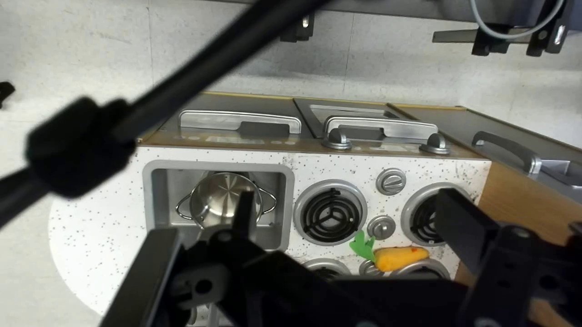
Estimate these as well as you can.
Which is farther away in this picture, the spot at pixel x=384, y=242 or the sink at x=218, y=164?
the spot at pixel x=384, y=242
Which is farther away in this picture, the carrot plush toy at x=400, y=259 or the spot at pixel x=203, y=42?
the spot at pixel x=203, y=42
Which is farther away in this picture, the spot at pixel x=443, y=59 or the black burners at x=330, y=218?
the spot at pixel x=443, y=59
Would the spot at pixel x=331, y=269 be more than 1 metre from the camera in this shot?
nope
